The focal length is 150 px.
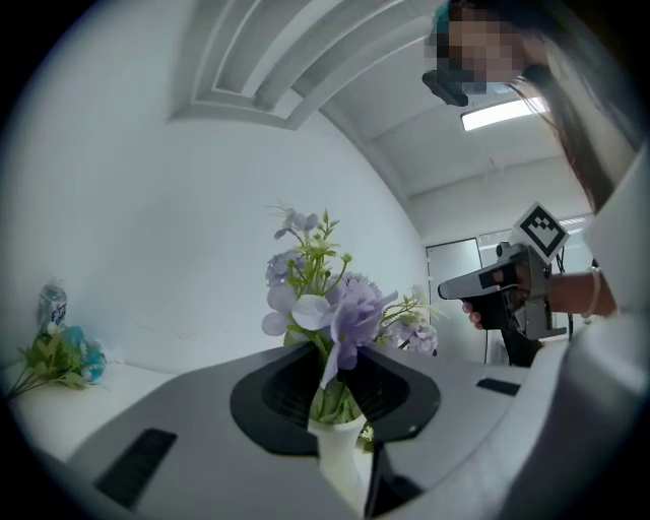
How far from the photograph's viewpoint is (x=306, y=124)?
846 mm

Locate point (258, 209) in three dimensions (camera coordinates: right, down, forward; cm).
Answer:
(-27.8, -21.2, 56.6)

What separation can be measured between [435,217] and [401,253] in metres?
1.557

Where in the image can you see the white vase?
[340, 451]

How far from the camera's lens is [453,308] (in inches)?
80.57

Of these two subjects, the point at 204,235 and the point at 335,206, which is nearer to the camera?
the point at 204,235

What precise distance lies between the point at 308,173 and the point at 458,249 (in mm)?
2793

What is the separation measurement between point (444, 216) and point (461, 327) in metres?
1.907

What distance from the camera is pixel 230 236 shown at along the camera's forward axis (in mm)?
480

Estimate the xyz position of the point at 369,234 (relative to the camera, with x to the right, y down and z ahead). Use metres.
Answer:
(0.321, -0.222, 1.162)

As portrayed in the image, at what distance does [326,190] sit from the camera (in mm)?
878

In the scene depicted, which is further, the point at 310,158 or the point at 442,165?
the point at 442,165

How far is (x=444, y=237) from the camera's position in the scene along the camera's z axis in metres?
2.280

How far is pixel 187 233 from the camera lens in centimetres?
38.1

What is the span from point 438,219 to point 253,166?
116.96 inches

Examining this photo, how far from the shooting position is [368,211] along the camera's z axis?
3.979 ft

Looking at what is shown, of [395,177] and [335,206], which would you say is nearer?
[335,206]

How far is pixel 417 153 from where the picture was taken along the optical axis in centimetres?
192.9
